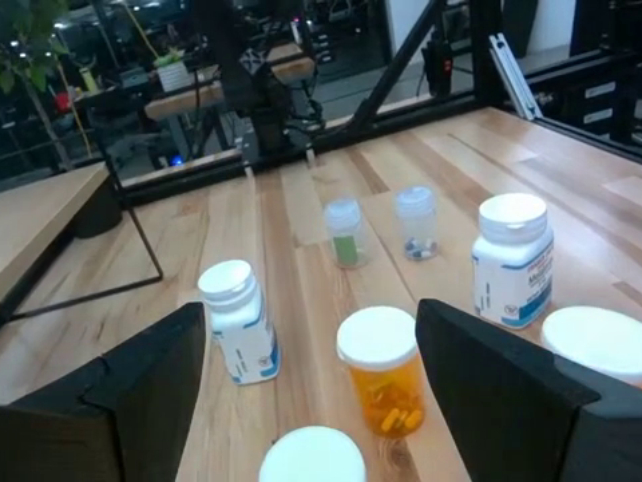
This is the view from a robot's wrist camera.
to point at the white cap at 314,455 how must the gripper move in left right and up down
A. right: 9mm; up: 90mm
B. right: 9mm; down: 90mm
B

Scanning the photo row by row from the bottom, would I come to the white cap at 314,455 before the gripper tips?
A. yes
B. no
A

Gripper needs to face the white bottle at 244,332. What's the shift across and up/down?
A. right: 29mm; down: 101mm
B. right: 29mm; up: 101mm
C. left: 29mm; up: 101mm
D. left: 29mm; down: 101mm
D

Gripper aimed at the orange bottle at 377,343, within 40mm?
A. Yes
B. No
B

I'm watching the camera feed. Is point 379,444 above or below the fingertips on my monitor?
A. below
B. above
A

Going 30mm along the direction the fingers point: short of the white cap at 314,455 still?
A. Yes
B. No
A

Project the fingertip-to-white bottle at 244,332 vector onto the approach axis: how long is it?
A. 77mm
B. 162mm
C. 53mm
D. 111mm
B

